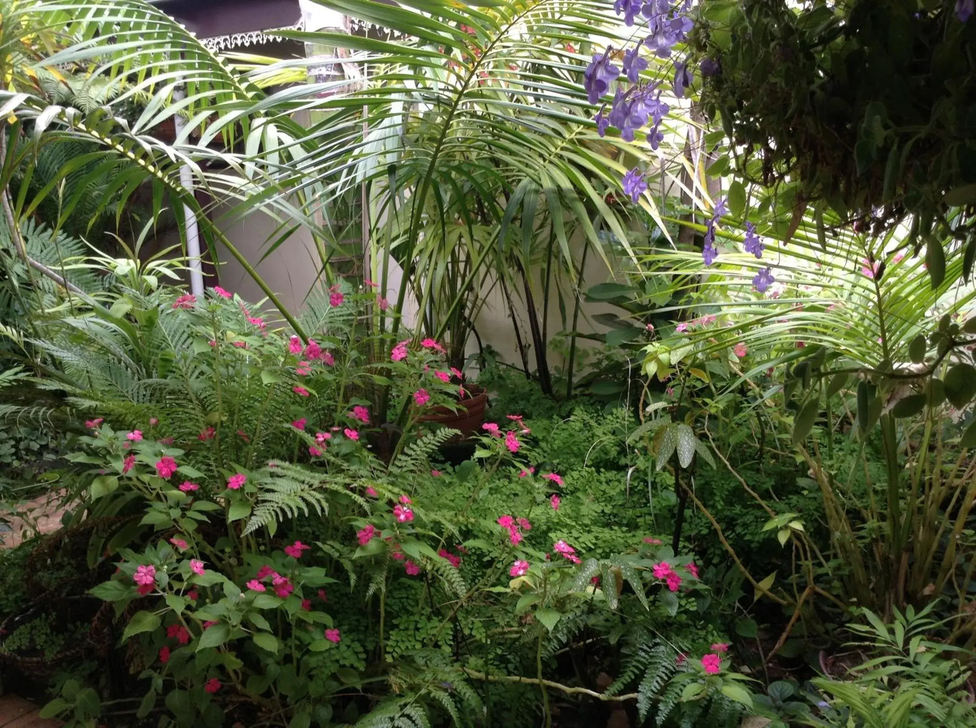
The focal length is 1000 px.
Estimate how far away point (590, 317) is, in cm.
426.8
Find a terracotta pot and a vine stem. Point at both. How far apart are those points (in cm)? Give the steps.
Terracotta pot: at (462, 414), depth ≈ 365.9 cm
Vine stem: at (549, 683), depth ≈ 242.6 cm
Gap in the image plane ≈ 63.9 cm
Depth gap = 365.9 - 242.6 = 123.3 cm
Straight-line distance = √(gap in the image plane² + depth gap²) = √(63.9² + 123.3²) = 138.9 cm
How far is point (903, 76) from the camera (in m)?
1.745
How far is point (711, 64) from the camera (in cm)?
190.7
